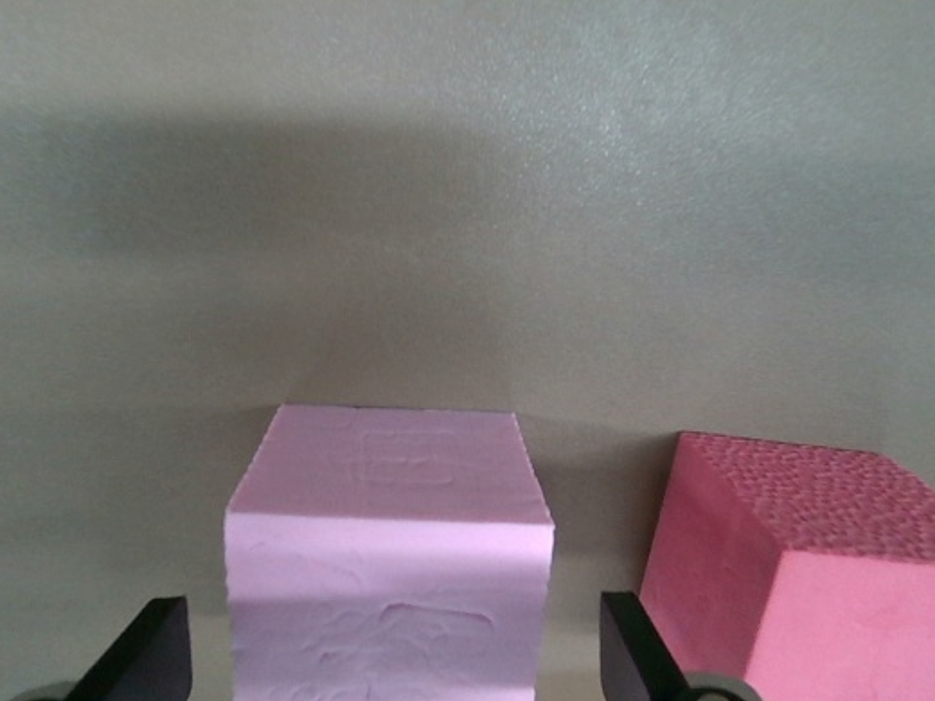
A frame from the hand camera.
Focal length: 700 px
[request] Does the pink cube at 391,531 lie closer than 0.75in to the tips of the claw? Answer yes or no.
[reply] No
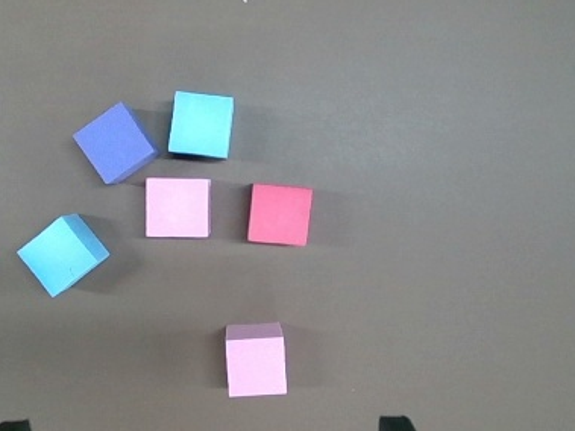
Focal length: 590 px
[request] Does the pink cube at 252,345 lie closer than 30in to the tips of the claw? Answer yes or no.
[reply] Yes
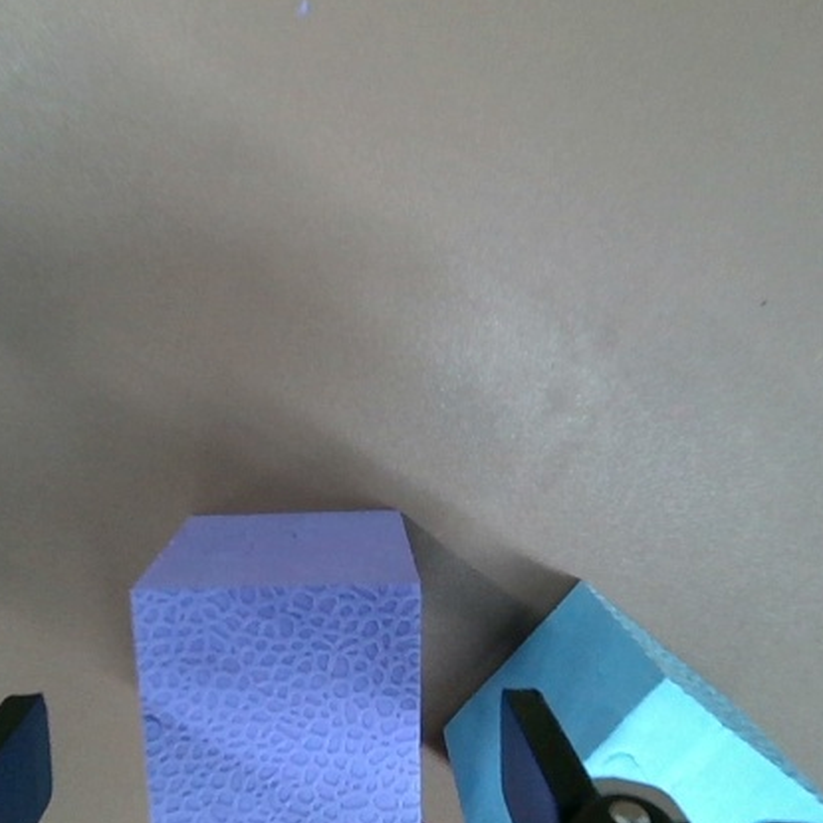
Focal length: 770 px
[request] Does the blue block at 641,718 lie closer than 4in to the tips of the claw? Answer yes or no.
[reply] Yes
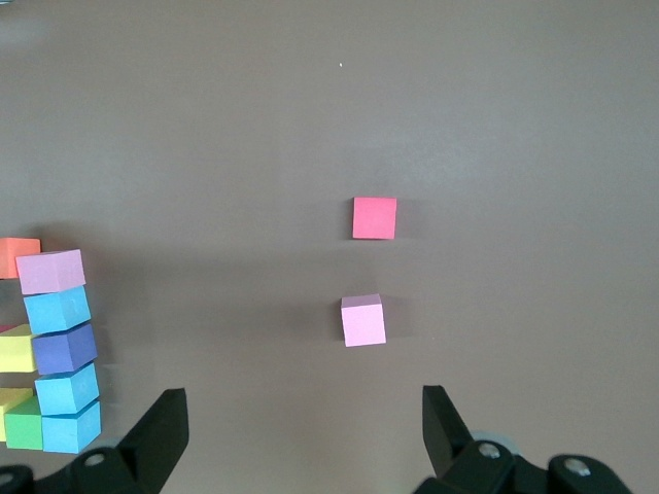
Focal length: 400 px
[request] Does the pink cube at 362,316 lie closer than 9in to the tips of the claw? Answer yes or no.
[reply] No
